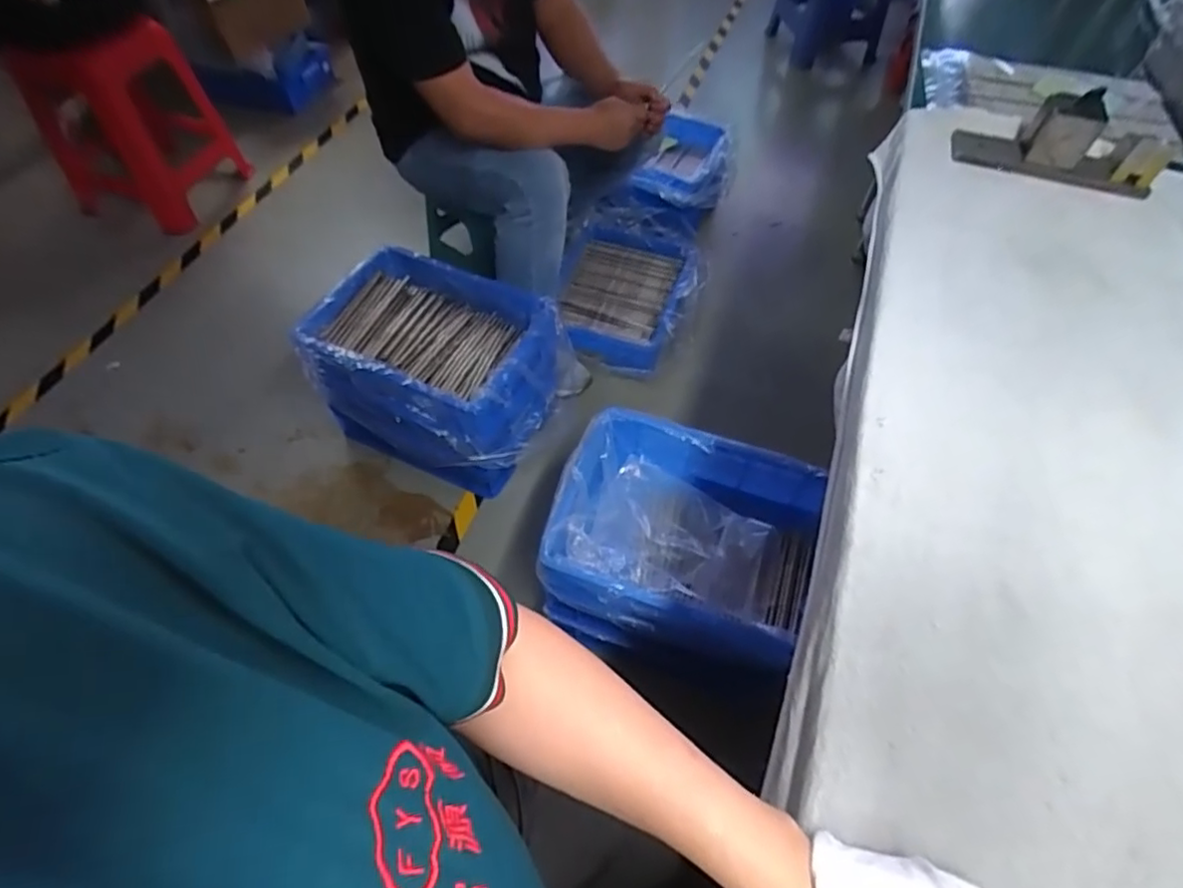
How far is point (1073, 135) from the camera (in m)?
0.678
